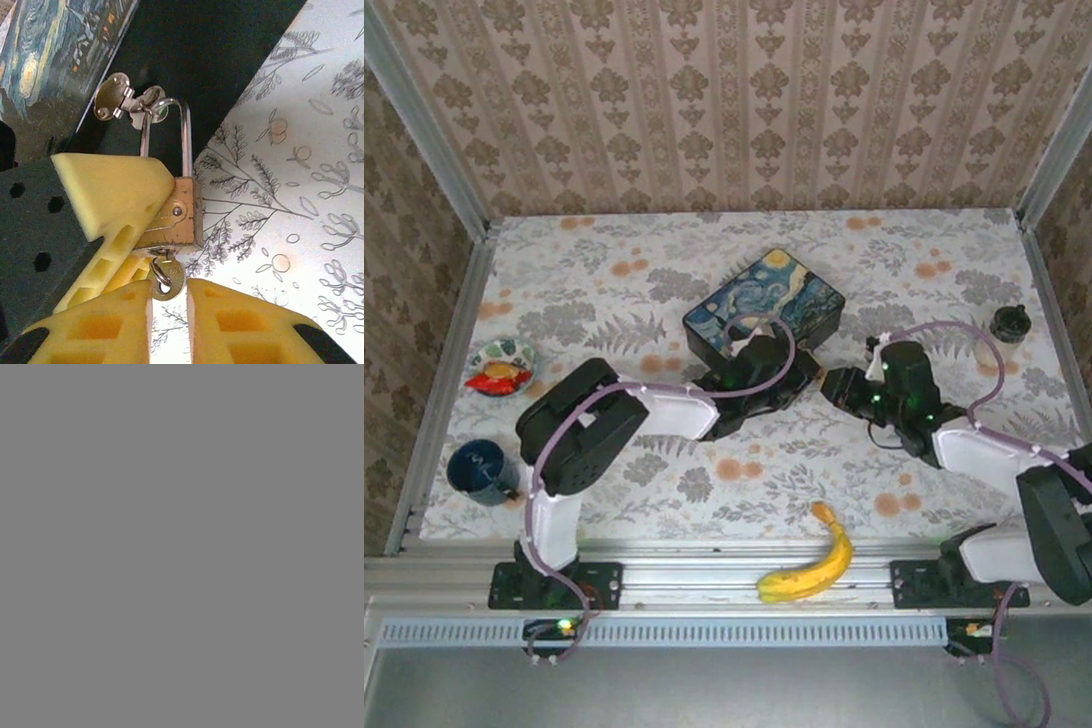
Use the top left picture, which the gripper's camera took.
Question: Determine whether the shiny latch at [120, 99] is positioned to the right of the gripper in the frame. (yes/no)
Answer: no

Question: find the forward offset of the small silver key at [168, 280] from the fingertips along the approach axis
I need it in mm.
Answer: 11 mm

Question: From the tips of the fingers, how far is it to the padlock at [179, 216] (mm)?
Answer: 26 mm

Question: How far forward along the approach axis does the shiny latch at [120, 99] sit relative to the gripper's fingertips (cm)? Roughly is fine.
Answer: 6 cm

